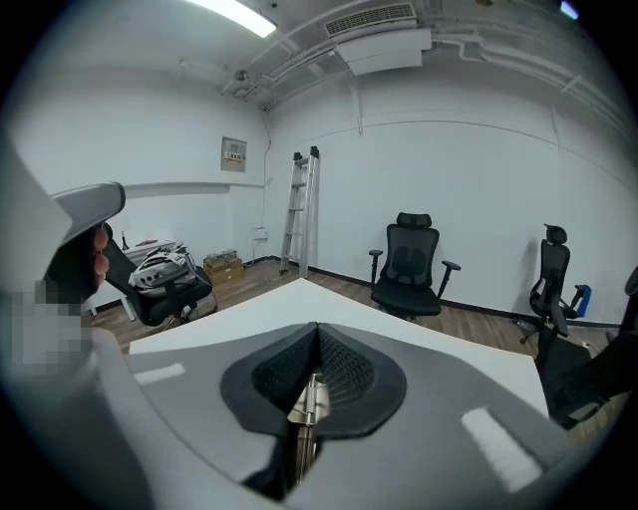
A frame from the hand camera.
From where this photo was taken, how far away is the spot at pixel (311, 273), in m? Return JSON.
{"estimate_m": 5.570}

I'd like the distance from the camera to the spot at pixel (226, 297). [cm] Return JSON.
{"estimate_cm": 392.0}

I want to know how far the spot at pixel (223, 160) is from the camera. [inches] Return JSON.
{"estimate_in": 178.6}

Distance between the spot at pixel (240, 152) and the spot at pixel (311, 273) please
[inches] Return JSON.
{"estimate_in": 216.1}

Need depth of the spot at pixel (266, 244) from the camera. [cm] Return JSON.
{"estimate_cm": 708.8}

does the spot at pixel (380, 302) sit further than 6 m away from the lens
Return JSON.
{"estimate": false}

